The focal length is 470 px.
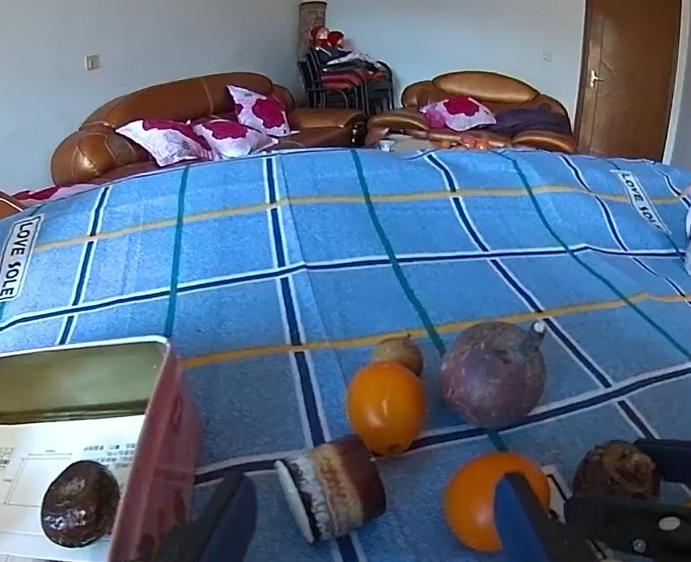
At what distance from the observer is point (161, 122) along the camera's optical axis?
2.181 meters

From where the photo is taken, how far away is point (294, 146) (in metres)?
2.704

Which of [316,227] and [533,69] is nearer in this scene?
[316,227]

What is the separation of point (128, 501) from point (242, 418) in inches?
3.72

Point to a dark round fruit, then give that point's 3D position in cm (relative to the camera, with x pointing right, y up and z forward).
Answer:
(81, 504), at (-9.7, -7.5, 13.2)

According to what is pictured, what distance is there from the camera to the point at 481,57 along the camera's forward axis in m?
3.673

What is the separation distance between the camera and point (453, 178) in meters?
0.404

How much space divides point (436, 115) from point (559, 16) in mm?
1651

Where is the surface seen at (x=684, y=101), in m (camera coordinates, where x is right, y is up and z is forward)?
(2.942, 1.787, 3.107)

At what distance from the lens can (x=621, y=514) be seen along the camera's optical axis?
117mm

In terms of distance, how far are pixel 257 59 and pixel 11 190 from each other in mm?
2342

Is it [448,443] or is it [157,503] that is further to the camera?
[448,443]

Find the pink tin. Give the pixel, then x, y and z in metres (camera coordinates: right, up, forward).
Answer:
[166,452], at (-0.065, -0.059, 0.149)

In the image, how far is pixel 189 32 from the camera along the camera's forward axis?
2818 mm

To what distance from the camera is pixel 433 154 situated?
1.443ft

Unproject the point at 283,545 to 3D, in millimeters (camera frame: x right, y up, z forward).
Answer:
(-24, -94, 146)

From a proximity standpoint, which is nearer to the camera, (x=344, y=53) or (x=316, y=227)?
(x=316, y=227)

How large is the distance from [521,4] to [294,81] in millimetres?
2161

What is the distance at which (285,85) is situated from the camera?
3.915 meters
